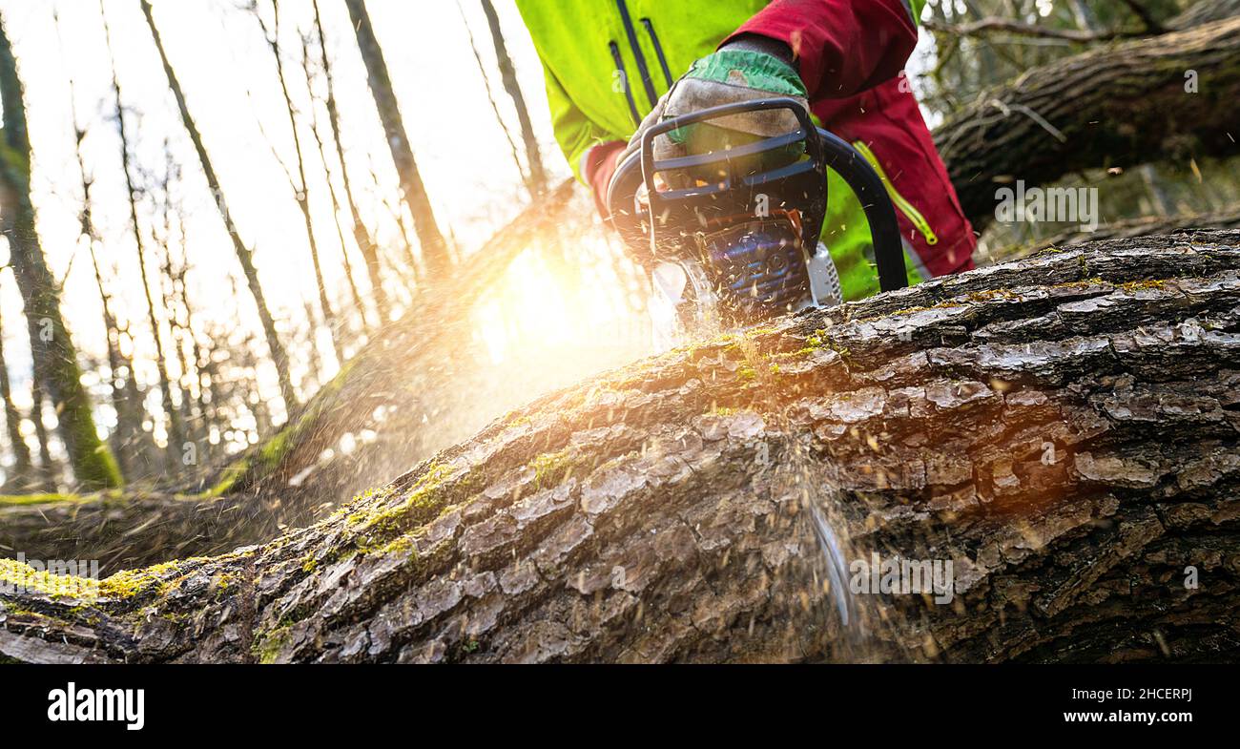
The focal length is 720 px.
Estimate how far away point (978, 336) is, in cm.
45.4
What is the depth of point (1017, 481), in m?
0.422
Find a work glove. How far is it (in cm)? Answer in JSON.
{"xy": [727, 87], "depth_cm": 61.6}
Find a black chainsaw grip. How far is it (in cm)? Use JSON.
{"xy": [872, 208], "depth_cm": 66.8}
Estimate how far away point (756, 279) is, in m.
0.626
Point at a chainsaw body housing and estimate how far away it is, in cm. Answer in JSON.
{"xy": [747, 210], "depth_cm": 62.2}
